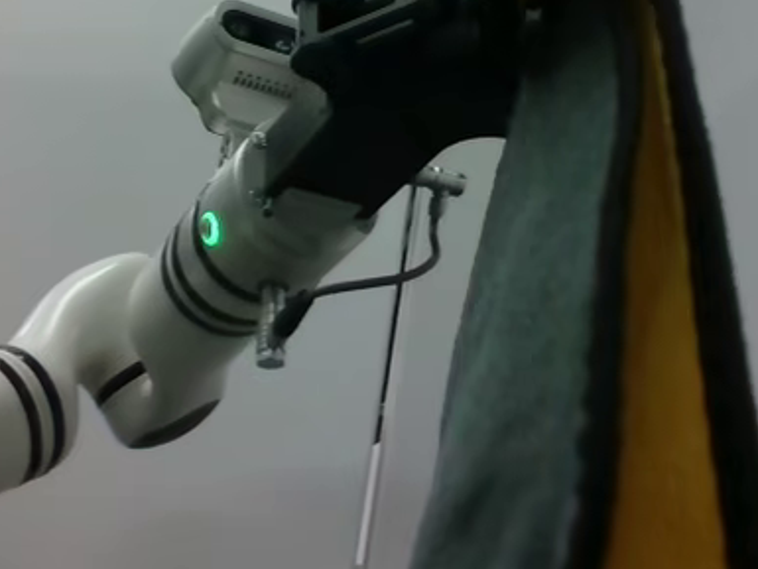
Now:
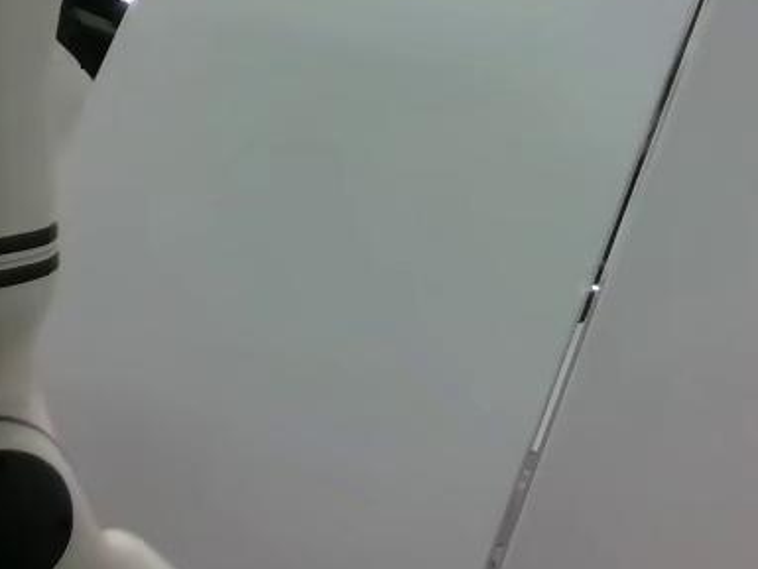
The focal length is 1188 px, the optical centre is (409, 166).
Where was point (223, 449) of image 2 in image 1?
[34, 539]
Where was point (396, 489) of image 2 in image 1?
[239, 534]
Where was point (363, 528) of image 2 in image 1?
out of view
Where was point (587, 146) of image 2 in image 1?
hidden
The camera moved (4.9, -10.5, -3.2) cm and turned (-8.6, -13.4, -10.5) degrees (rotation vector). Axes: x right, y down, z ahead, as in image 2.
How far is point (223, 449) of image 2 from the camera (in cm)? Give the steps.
Match in image 1: (34, 539)
Lens distortion: small
Without the rotation = (34, 539) rotated by (8.6, 13.4, 10.5) degrees = (289, 294)
Shift in y = 294 - 449 = -155 px
Pixels from centre = 294 - 166 = 128 px
Depth = (focal length × move down - pixels from centre × move ahead) / shift = (1188 × (-10.5) - 128 × (-3.2)) / (-155) = (-12474 - (-409.6)) / (-155) = -12064.4 / (-155) = 77.8 cm
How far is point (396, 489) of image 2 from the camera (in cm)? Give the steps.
Match in image 1: (239, 534)
Lens distortion: small
Without the rotation = (239, 534) rotated by (8.6, 13.4, 10.5) degrees = (473, 333)
Shift in y = 333 - 489 = -156 px
Pixels from centre = 333 - 166 = 167 px
Depth = (focal length × move down - pixels from centre × move ahead) / shift = (1188 × (-10.5) - 167 × (-3.2)) / (-156) = (-12474 - (-534.4)) / (-156) = -11939.6 / (-156) = 76.5 cm
